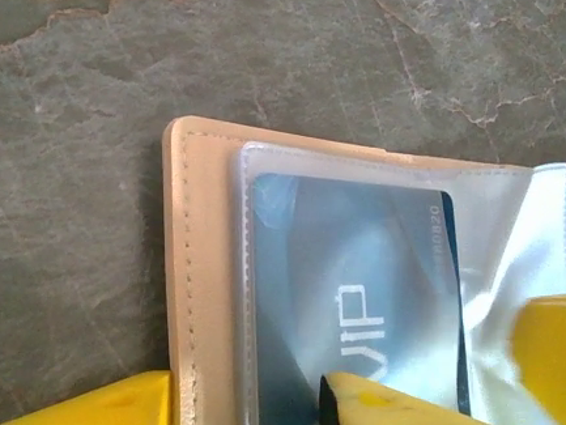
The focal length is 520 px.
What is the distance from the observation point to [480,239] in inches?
5.24

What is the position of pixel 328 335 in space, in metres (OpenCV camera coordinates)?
(0.009, 0.024, 0.099)

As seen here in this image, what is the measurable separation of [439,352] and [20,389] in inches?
3.28

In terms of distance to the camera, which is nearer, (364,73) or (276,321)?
(276,321)

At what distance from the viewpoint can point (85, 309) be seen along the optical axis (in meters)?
0.09

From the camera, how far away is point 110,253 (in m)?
0.09

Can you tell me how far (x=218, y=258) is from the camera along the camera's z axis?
93mm

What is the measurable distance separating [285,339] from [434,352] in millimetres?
37

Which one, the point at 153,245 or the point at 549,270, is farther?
the point at 549,270

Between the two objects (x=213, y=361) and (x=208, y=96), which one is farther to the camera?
(x=208, y=96)

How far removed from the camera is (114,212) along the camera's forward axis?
0.09 m

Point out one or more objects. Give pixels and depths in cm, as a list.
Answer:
- blue card [358,289]: 10.4 cm

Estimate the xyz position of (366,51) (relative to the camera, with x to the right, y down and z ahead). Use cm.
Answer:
(2.2, -4.2, 13.6)

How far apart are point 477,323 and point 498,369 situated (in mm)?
12

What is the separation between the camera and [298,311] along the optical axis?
0.317ft

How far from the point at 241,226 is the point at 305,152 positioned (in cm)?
2.2

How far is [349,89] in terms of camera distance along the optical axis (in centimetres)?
13.1

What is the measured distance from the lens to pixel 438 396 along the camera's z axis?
0.11 m
